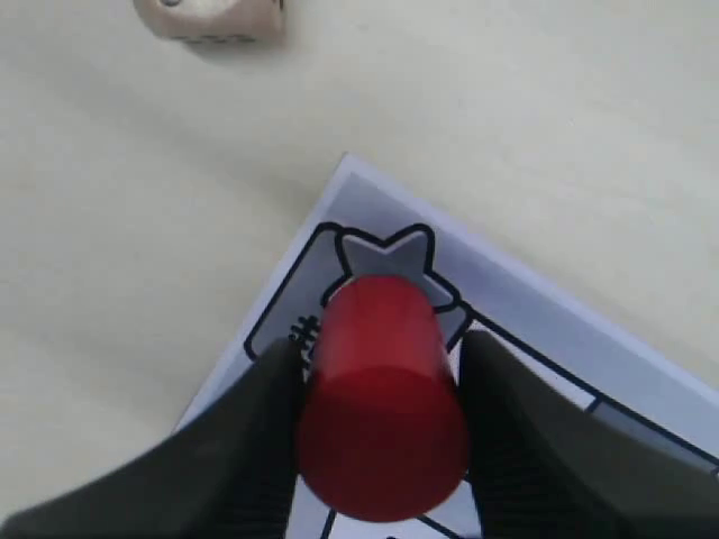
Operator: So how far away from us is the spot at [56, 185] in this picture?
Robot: 154 millimetres
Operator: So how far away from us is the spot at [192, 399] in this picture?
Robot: 172 millimetres
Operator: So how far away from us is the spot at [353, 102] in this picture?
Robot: 148 millimetres
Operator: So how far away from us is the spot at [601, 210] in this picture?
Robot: 154 millimetres
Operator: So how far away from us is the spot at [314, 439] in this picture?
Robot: 104 millimetres
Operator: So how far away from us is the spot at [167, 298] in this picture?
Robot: 163 millimetres
